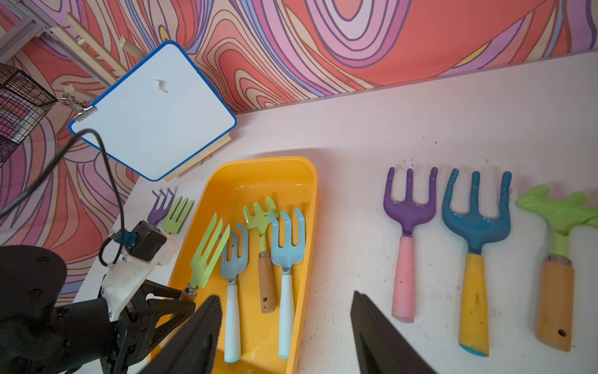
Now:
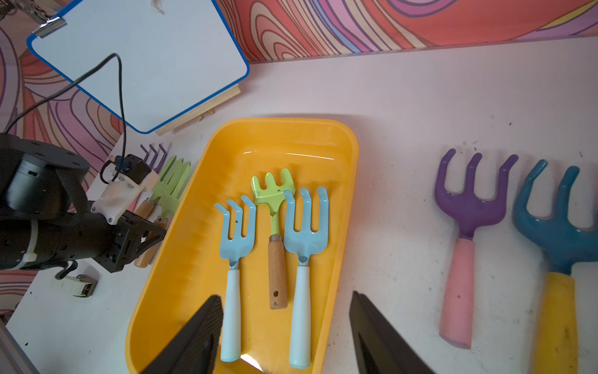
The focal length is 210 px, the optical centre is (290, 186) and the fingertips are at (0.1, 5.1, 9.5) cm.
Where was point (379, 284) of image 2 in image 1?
[346, 281]
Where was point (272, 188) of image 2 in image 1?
[260, 214]
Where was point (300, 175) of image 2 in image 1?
[280, 200]
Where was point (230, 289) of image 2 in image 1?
[230, 301]
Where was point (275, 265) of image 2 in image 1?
[264, 276]
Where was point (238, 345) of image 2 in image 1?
[238, 348]
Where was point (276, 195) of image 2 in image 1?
[263, 220]
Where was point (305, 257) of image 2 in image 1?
[287, 267]
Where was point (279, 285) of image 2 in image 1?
[267, 292]
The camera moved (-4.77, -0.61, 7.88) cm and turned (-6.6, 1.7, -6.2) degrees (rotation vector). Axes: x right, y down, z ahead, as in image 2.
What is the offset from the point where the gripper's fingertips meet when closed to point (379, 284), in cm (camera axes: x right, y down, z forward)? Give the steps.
In image 1: (346, 281)
Lens distortion: small
Corrected for the turn = (346, 281) rotated by (6.6, -1.7, 6.2) degrees = (328, 257)
Parallax in x = 328 - 379 = -51 px
Pixels from centre = 328 - 290 = 38 px
Depth = (focal length · move right - pixels from centre · move ahead) / parallax = (210 · (-4.77) - 38 · 7.88) / (-51) = (-1001.7 - 299.44) / (-51) = -1301.14 / (-51) = 25.5 cm
Right of the camera ≈ 10.9 cm
Down from the camera ≈ 11.1 cm
From the fingertips = (right, down, depth) - fingertips = (10.9, 11.1, 25.5) - (0.1, 5.1, 9.5) = (10.8, 6.0, 16.0) cm
Between the fingers? no
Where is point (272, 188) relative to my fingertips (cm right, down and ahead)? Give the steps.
In image 1: (260, 214)
Lens distortion: small
Corrected for the turn = (260, 214) rotated by (6.6, -1.7, 6.2) degrees = (252, 186)
Parallax in x = 252 - 272 = -20 px
Pixels from centre = 252 - 290 = -38 px
Depth = (focal length · move right - pixels from centre · move ahead) / parallax = (210 · (-4.77) - (-38) · 7.88) / (-20) = (-1001.7 - (-299.44)) / (-20) = -702.26 / (-20) = 35.1 cm
Right of the camera = (x - centre x) · depth / focal length = (272 - 290) · 35.1 / 210 = -3.0 cm
Down from the camera = (y - centre y) · depth / focal length = (188 - 186) · 35.1 / 210 = 0.3 cm
From the fingertips = (right, down, depth) - fingertips = (-3.0, 0.3, 35.1) - (0.1, 5.1, 9.5) = (-3.1, -4.8, 25.6) cm
Between the fingers? no
